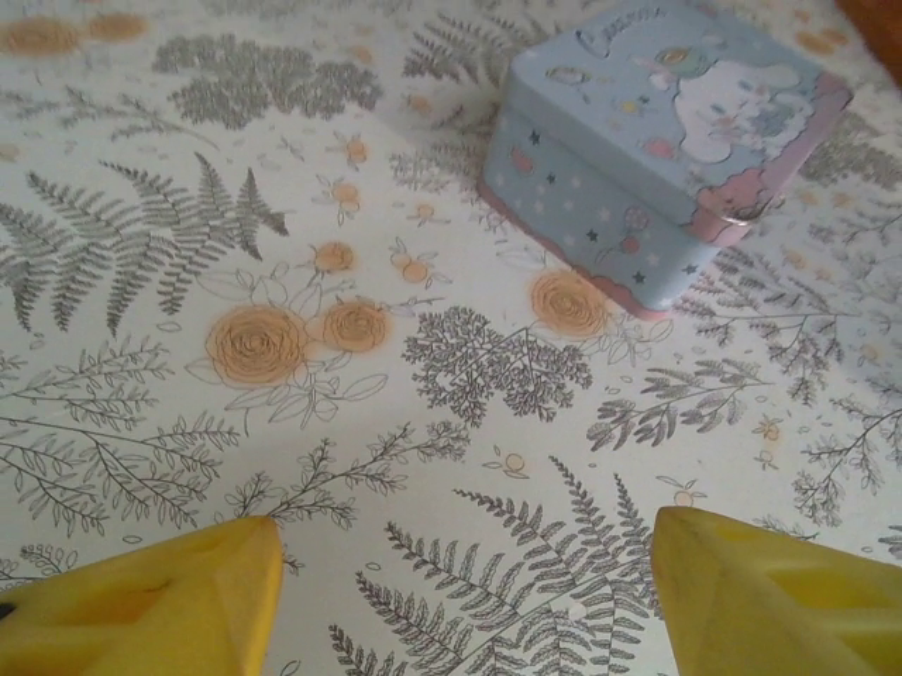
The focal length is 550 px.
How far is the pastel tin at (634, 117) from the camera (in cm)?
25.1
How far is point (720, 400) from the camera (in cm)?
26.1
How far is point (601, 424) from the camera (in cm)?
24.0
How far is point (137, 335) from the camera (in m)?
0.220
